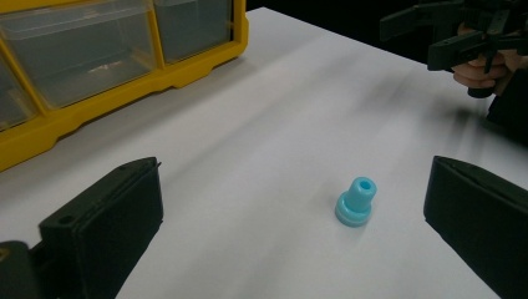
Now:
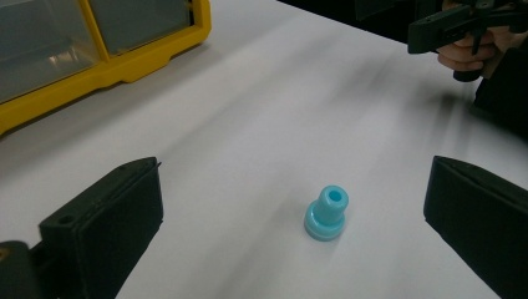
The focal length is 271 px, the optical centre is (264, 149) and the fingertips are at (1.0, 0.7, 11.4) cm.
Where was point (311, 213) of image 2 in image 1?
[343, 201]
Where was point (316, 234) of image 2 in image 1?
[346, 219]
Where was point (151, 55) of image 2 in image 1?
[197, 65]
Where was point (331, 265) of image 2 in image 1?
[359, 247]
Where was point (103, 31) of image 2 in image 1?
[161, 43]
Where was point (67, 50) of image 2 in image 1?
[129, 58]
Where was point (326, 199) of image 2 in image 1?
[357, 187]
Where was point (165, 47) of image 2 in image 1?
[209, 59]
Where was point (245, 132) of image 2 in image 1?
[280, 134]
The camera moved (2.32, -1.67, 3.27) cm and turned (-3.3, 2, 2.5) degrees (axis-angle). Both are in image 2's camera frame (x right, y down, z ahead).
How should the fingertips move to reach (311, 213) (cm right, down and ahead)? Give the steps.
Same point in image 1: (343, 201)
Lens distortion: small
Corrected for the turn = (343, 201) rotated by (3.3, -2, -2.5) degrees = (334, 181)
Shift in y = 181 - 213 = -32 px
Pixels from centre = 181 - 149 = 32 px
Depth = (focal length × move down - pixels from centre × move ahead) / shift = (271 × (-1.67) - 32 × 3.27) / (-32) = (-452.57 - 104.64) / (-32) = -557.21 / (-32) = 17.4 cm
Right of the camera = (x - centre x) × depth / focal length = (311 - 264) × 17.4 / 271 = 3.0 cm
Down from the camera = (y - centre y) × depth / focal length = (213 - 149) × 17.4 / 271 = 4.1 cm
From the fingertips = (right, down, depth) - fingertips = (3.0, 4.1, 17.4) - (1.0, 0.7, 11.4) = (2.0, 3.4, 6.0) cm
Between the fingers? no
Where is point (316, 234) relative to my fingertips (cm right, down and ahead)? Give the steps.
Same point in image 1: (346, 219)
Lens distortion: small
Corrected for the turn = (346, 219) rotated by (3.3, -2, -2.5) degrees = (337, 199)
Shift in y = 199 - 234 = -35 px
Pixels from centre = 199 - 149 = 50 px
Depth = (focal length × move down - pixels from centre × move ahead) / shift = (271 × (-1.67) - 50 × 3.27) / (-35) = (-452.57 - 163.5) / (-35) = -616.07 / (-35) = 17.6 cm
Right of the camera = (x - centre x) × depth / focal length = (316 - 264) × 17.6 / 271 = 3.4 cm
Down from the camera = (y - centre y) × depth / focal length = (234 - 149) × 17.6 / 271 = 5.5 cm
From the fingertips = (right, down, depth) - fingertips = (3.4, 5.5, 17.6) - (1.0, 0.7, 11.4) = (2.4, 4.8, 6.2) cm
Between the fingers? no
